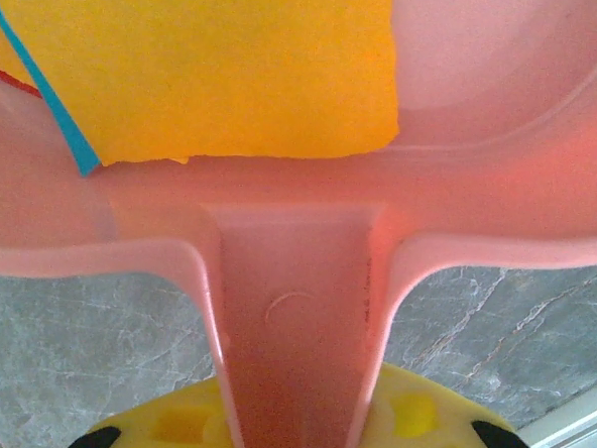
Please compare point (10, 406) and point (85, 49) and say which is nearer to the camera.
Of point (10, 406) and point (85, 49), nearest the camera position is point (85, 49).
Which one's further back, point (539, 273) or point (495, 166)?
Given point (539, 273) and point (495, 166), the farther one from the lens is point (539, 273).
How far from the camera would you say point (49, 402) is?
Along the camera's viewing axis, point (49, 402) is 13.4 centimeters out.
What's the camera depth reading for point (4, 40)?
The camera depth at point (4, 40) is 6.4 centimeters.
Distance of point (143, 122) from the lens?
From the viewpoint of this photo, point (143, 122) is 6.9 centimeters away.
Measure how far point (495, 166) and point (49, 402) are from each other.
From point (495, 166) to point (49, 402) it is 15.5 centimeters.
need distance point (4, 40) to point (10, 406)
Going straight from point (4, 40) to point (10, 406) covers 12.6 centimeters.
